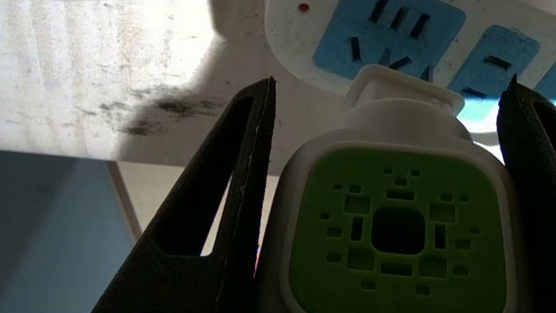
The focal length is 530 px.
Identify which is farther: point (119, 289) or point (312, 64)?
point (312, 64)

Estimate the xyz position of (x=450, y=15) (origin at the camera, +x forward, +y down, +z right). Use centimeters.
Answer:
(14.5, -4.1, 5.0)

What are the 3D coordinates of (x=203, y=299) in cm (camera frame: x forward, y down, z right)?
(7.2, 1.9, -0.9)

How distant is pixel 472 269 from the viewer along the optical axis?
0.080 m

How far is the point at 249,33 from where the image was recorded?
0.621 feet

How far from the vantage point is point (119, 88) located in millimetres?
213

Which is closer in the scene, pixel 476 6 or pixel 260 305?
pixel 260 305

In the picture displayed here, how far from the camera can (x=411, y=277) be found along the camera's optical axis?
8.0 cm

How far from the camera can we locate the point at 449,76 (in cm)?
15.8

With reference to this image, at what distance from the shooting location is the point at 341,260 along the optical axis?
3.24 inches

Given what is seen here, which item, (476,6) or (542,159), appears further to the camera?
(476,6)

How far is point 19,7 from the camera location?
19.3 cm

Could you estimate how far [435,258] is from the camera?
0.081 m

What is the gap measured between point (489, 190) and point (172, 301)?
0.053 m

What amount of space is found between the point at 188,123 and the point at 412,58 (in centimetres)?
10.2

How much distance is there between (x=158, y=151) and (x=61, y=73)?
0.162 feet

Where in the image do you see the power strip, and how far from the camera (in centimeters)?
(511, 54), 15.0 centimeters

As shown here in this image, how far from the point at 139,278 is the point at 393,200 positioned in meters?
0.040
